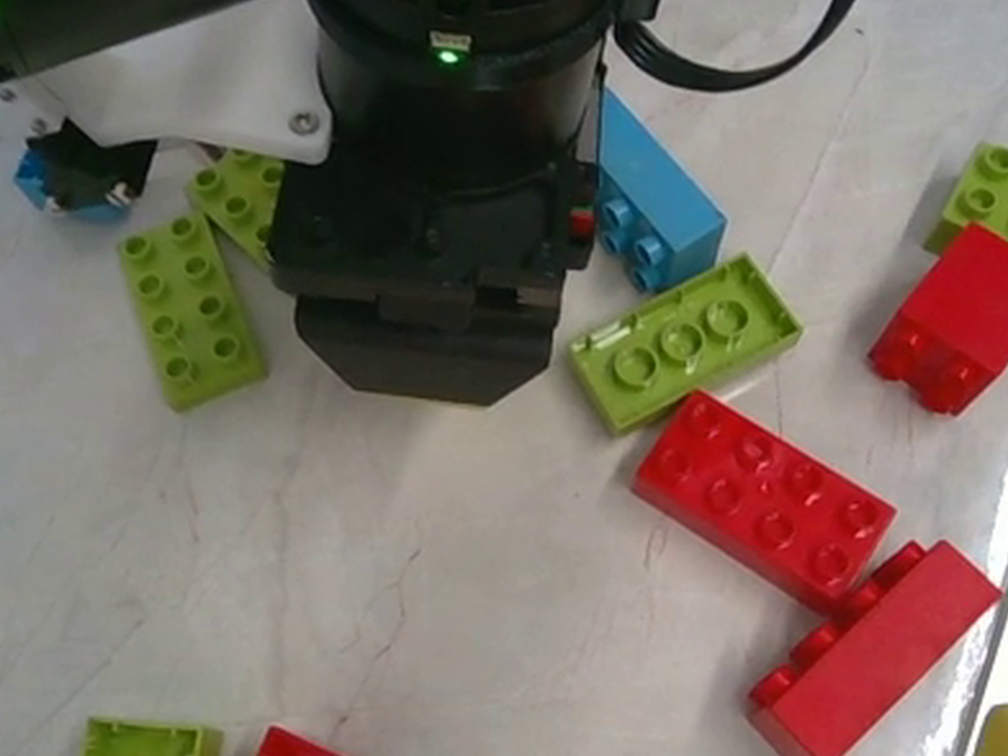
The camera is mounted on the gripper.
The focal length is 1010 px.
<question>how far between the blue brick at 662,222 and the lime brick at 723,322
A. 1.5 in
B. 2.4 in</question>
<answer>A</answer>
